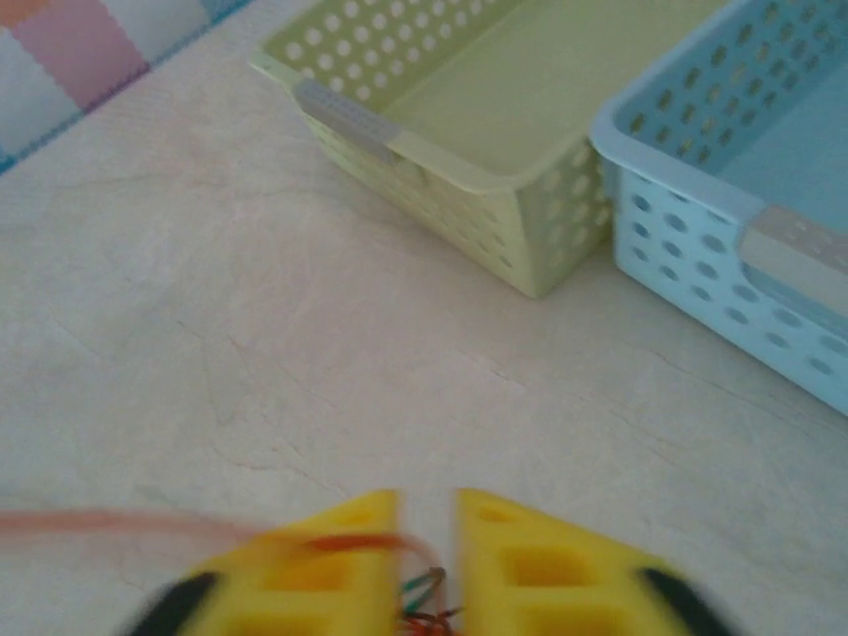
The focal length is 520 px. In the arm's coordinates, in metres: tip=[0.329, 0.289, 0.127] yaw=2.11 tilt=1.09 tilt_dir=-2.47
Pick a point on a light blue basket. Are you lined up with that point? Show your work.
Light blue basket: pixel (722, 146)
Going straight down, the gripper lands at: (506, 599)
Gap right in the image ≈ 0.121 m
Gap up in the image ≈ 0.176 m
Image right, in the arm's axes = (cos(yaw), sin(yaw)) = (cos(2.11), sin(2.11)) = (-0.513, 0.858)
Image up, in the arm's axes = (-sin(yaw), cos(yaw)) = (-0.858, -0.513)
Move = gap right · image right + gap up · image up = 0.121 · (-0.513, 0.858) + 0.176 · (-0.858, -0.513) = (-0.213, 0.014) m
Goal = tip + move = (0.329, 0.289) + (-0.213, 0.014) = (0.116, 0.303) m
Distance to move = √((-0.213)² + 0.014²) = 0.213 m
Lined up (within 0.02 m)? 0.213 ≥ 0.02, so no
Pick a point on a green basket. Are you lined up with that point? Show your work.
Green basket: pixel (455, 105)
Going straight down, the gripper lands at: (506, 599)
Gap right in the image ≈ -0.003 m
Gap up in the image ≈ 0.285 m
Image right, in the arm's axes = (cos(yaw), sin(yaw)) = (cos(2.11), sin(2.11)) = (-0.513, 0.858)
Image up, in the arm's axes = (-sin(yaw), cos(yaw)) = (-0.858, -0.513)
Move = gap right · image right + gap up · image up = -0.003 · (-0.513, 0.858) + 0.285 · (-0.858, -0.513) = (-0.243, -0.149) m
Goal = tip + move = (0.329, 0.289) + (-0.243, -0.149) = (0.086, 0.140) m
Distance to move = √((-0.243)² + (-0.149)²) = 0.285 m
Lined up (within 0.02 m)? 0.285 ≥ 0.02, so no
